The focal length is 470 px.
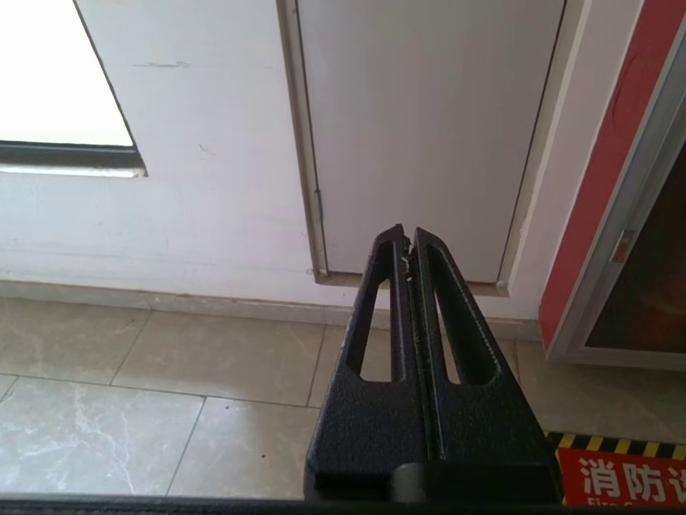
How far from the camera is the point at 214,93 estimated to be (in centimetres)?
103.1

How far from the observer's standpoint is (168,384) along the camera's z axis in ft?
4.579

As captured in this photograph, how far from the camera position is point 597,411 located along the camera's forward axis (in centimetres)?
123.0

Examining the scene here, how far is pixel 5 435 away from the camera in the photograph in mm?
1323

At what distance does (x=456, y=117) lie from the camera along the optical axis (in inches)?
39.84

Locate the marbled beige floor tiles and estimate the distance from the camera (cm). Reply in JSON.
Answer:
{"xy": [122, 373], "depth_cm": 143.6}

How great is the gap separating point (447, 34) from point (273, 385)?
102.2cm

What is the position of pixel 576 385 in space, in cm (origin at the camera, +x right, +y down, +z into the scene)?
(67.2, 36.6, 129.3)

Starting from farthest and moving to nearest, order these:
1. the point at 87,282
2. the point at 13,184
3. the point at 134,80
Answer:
1. the point at 87,282
2. the point at 13,184
3. the point at 134,80

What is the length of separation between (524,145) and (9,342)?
5.462ft

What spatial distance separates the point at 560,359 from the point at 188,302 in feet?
3.740

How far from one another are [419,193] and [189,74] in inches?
23.25

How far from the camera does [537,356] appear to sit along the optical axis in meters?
1.370

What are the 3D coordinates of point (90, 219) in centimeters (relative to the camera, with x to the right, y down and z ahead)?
(-72.2, -11.1, 136.7)

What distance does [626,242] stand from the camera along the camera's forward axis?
2.947 feet

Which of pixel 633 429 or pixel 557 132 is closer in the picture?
pixel 557 132

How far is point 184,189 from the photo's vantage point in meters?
1.233
